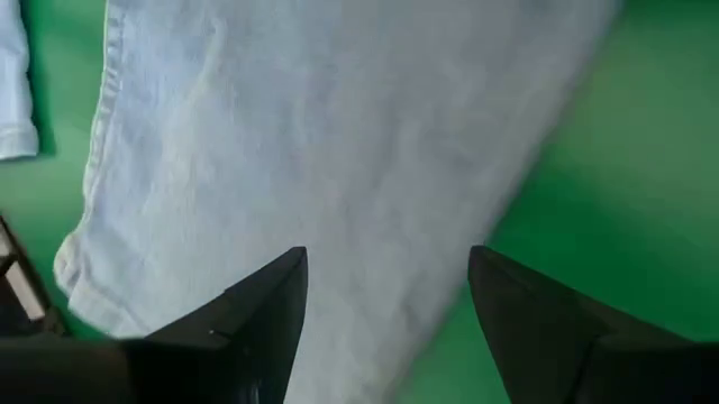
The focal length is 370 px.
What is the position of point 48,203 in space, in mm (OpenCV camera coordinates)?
(-214, 2, 248)

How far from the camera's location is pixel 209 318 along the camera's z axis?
0.062 metres

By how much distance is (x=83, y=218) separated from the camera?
0.760 ft

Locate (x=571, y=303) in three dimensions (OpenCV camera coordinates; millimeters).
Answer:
(40, 19, 66)

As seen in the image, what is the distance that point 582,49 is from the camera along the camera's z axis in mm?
113

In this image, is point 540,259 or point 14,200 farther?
point 14,200

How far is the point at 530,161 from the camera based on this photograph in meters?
0.122

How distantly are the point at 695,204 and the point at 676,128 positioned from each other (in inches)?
0.91

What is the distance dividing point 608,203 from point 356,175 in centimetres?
8.8

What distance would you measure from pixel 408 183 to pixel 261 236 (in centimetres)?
7.7

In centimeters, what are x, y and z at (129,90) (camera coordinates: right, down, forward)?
(-12.9, -6.2, 20.3)

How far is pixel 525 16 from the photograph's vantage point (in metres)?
0.117

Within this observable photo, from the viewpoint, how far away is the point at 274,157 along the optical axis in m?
0.165

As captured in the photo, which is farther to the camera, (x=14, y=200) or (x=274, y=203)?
(x=14, y=200)

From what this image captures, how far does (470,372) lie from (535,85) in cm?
10.6

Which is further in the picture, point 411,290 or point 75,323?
point 75,323

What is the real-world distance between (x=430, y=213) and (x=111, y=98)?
198 mm

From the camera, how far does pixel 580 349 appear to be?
6.2 cm

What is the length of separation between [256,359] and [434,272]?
0.296 ft

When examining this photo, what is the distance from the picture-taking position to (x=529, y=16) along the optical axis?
117 millimetres

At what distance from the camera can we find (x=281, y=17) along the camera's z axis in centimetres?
15.6

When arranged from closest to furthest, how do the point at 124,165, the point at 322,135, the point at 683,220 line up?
the point at 683,220
the point at 322,135
the point at 124,165

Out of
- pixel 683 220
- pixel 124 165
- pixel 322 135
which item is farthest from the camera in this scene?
pixel 124 165
